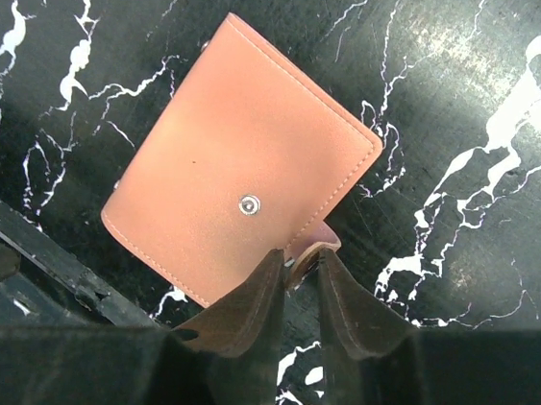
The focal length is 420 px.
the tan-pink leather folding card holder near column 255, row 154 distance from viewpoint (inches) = 6.3
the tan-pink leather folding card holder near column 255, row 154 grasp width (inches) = 3.5
